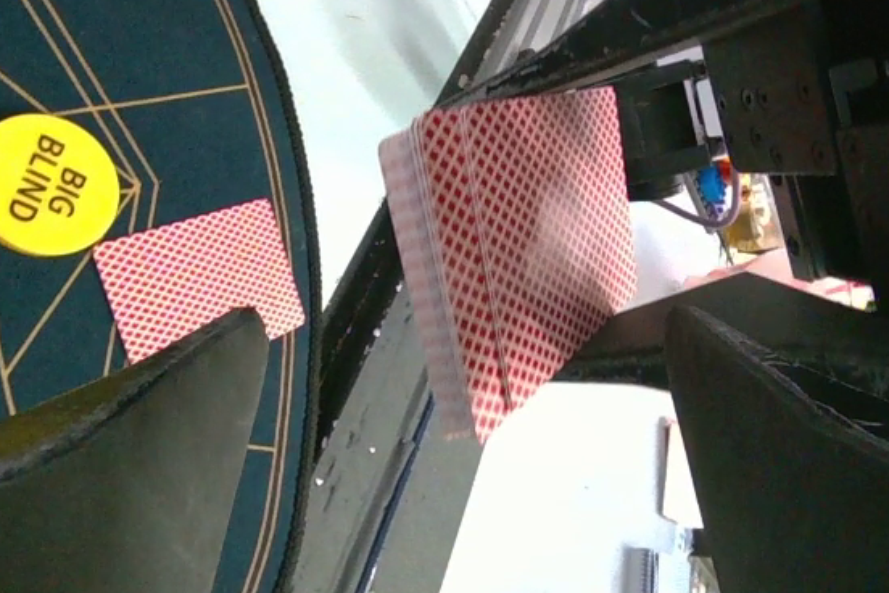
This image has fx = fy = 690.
The yellow disc is located 177 millimetres from the end effector's fingertips.
